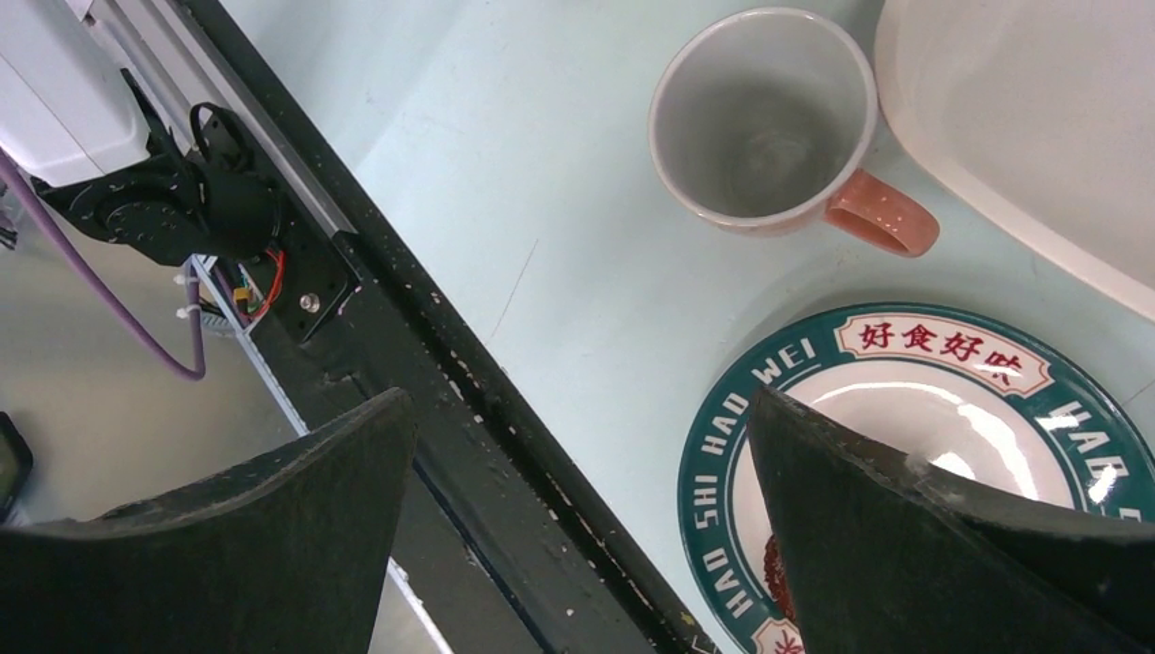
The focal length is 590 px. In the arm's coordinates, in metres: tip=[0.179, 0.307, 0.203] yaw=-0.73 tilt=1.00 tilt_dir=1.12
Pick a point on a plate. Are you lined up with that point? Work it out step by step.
Plate: pixel (872, 348)
Spot straight below the gripper: (717, 377)
Gap right in the picture ~ 0.077 m
Gap up in the picture ~ 0.015 m
Picture right, in the arm's axes = (cos(yaw), sin(yaw)) = (cos(-0.73), sin(-0.73)) = (0.745, -0.667)
Picture up, in the arm's axes = (-sin(yaw), cos(yaw)) = (0.667, 0.745)
Move = gap right * picture right + gap up * picture up = 0.077 * (0.745, -0.667) + 0.015 * (0.667, 0.745) = (0.067, -0.040) m
Goal = tip + move = (0.179, 0.307) + (0.067, -0.040) = (0.246, 0.267) m
Length of the move = sqrt(0.067**2 + (-0.040)**2) = 0.078 m
Lined up (within 0.02 m)? 0.078 >= 0.02, so no
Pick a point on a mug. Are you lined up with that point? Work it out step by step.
Mug: pixel (771, 123)
Spot straight below the gripper: (717, 377)
Gap right in the picture ~ 0.034 m
Gap up in the picture ~ 0.126 m
Picture right, in the arm's axes = (cos(yaw), sin(yaw)) = (cos(-0.73), sin(-0.73)) = (0.745, -0.667)
Picture up, in the arm's axes = (-sin(yaw), cos(yaw)) = (0.667, 0.745)
Move = gap right * picture right + gap up * picture up = 0.034 * (0.745, -0.667) + 0.126 * (0.667, 0.745) = (0.109, 0.071) m
Goal = tip + move = (0.179, 0.307) + (0.109, 0.071) = (0.288, 0.378) m
Length of the move = sqrt(0.109**2 + 0.071**2) = 0.130 m
Lined up (within 0.02 m)? 0.130 >= 0.02, so no
